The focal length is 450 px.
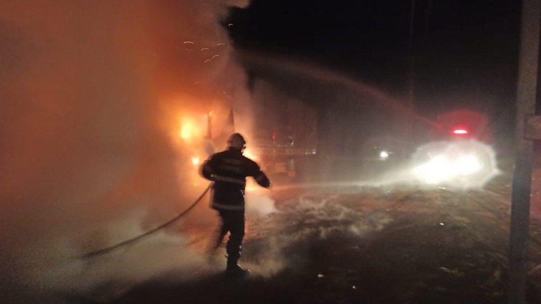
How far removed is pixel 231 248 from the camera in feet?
16.6

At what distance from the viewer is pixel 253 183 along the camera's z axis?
38.0 feet

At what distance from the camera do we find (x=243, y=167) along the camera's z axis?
5120 mm

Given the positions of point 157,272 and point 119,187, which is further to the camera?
point 119,187

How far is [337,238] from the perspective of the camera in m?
6.78

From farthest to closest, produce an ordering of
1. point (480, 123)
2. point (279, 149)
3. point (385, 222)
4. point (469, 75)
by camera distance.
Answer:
point (469, 75), point (480, 123), point (279, 149), point (385, 222)

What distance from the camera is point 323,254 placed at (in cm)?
594

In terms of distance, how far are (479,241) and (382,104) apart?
1928cm

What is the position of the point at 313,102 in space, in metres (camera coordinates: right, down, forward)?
(1.97, -2.26, 20.41)

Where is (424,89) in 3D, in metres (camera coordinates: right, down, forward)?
(8.69, -3.52, 25.34)

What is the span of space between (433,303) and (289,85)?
15.2 m

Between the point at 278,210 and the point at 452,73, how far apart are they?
17769 millimetres

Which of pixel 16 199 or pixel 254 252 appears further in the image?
pixel 254 252

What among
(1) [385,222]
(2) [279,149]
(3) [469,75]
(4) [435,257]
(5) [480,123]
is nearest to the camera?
(4) [435,257]

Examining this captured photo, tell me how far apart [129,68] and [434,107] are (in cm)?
2334

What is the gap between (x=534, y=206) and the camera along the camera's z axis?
922 cm

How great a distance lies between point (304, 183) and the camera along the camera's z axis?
1387 centimetres

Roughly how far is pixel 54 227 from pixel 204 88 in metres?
4.48

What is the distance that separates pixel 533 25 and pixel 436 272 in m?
3.40

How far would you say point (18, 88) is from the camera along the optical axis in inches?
183

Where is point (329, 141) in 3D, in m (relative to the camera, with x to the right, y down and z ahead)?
(2.90, -0.51, 22.11)

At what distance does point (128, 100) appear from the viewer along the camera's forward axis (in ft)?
21.7
